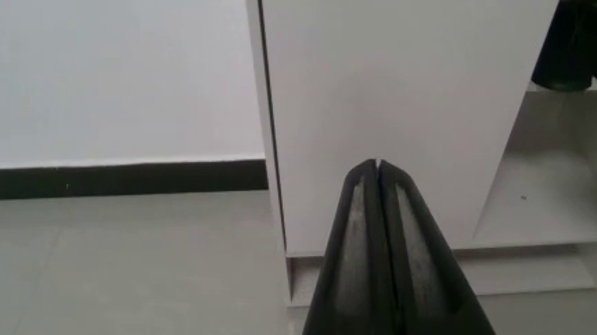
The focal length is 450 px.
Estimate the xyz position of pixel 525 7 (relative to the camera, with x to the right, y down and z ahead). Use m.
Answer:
(0.189, -0.134, 0.370)

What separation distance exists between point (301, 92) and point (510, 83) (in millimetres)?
198

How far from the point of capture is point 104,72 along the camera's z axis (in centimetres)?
72.6

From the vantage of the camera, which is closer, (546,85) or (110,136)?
(546,85)

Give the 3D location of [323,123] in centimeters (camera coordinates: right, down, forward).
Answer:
(2.5, -4.3, 44.7)

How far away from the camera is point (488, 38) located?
389 mm

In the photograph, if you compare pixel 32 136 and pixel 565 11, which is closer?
pixel 565 11

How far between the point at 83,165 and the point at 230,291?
354mm

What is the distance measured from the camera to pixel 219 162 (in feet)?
2.739

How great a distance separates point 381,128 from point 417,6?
0.408 ft

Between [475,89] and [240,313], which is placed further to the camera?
[240,313]

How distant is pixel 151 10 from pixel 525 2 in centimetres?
49.4

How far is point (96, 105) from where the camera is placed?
2.511 ft

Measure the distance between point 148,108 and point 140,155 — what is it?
10.3 centimetres

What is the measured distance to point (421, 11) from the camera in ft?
1.223

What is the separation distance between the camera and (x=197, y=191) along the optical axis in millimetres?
878

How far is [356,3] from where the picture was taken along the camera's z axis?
1.208 feet

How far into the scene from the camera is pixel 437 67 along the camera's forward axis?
40.7 cm

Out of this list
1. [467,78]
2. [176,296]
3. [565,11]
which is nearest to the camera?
[467,78]

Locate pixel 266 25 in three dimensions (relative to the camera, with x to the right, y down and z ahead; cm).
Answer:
(-2.5, -11.5, 38.0)

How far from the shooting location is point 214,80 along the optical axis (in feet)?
2.414

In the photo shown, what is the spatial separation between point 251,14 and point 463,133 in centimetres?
24.0

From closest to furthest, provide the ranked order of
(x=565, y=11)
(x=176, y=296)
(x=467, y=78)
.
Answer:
(x=467, y=78) → (x=565, y=11) → (x=176, y=296)
